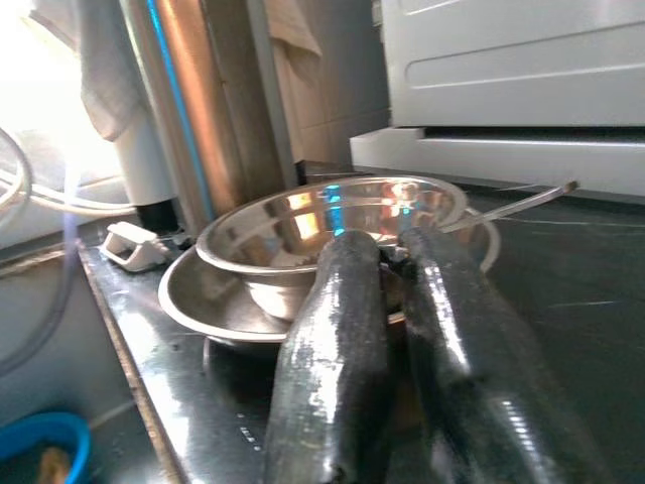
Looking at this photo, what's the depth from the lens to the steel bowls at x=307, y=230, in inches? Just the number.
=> 10.1
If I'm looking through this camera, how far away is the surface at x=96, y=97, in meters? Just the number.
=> 0.348
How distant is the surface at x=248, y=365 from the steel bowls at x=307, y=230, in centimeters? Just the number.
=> 9.6
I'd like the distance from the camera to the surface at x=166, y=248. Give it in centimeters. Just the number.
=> 34.8
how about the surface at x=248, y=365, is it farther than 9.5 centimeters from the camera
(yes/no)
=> yes
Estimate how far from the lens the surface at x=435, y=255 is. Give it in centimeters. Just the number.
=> 7.7
